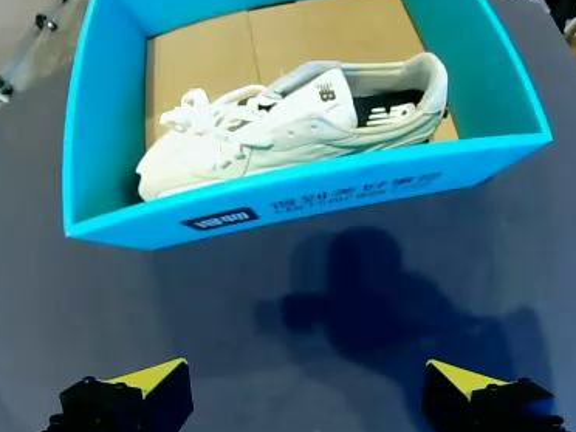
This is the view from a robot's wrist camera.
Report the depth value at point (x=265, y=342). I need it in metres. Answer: 0.309 metres
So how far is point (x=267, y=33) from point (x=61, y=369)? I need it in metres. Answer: 0.509 metres
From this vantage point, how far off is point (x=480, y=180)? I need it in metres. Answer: 0.295 metres
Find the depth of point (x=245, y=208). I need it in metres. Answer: 0.242 metres
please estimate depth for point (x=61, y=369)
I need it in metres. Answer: 0.320 metres
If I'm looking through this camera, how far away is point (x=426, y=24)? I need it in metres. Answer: 0.325 metres
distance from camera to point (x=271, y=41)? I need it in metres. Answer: 0.364 metres
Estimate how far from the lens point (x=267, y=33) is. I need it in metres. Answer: 0.366 metres
